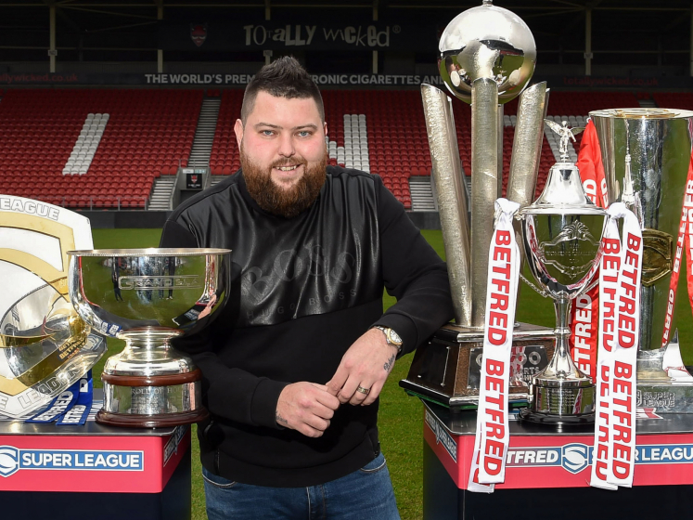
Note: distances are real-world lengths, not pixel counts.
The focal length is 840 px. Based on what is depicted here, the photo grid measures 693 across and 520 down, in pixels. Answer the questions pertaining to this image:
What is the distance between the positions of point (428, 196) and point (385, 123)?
3.32 m

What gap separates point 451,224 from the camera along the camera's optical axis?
177cm

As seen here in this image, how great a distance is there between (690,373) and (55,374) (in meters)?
1.27

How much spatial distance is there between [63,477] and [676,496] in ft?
3.62

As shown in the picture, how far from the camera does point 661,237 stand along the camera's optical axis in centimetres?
165

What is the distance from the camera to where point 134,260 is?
130cm

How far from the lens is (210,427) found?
168 centimetres

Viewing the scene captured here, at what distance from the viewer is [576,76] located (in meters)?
21.3

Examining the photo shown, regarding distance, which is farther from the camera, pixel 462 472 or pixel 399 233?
pixel 399 233

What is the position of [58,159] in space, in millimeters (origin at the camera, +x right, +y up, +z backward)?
(-6752, 2364, -19372)

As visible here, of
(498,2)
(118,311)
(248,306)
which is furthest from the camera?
(498,2)

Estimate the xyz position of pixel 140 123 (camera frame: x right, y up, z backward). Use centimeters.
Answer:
(-520, 343, -2092)

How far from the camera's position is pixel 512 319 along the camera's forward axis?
1.44m

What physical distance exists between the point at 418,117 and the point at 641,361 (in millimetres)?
20169

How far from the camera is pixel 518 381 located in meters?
1.65

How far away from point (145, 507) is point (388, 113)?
2058cm

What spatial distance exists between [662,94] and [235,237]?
22.7m

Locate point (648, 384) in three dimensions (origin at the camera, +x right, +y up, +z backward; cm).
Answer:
(58, -24, -163)

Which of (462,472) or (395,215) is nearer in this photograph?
(462,472)

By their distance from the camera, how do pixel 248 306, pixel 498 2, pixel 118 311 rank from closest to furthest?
pixel 118 311, pixel 248 306, pixel 498 2

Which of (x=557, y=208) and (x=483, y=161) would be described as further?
(x=483, y=161)

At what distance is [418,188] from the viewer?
18.8 metres

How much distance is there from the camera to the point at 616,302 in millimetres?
1434
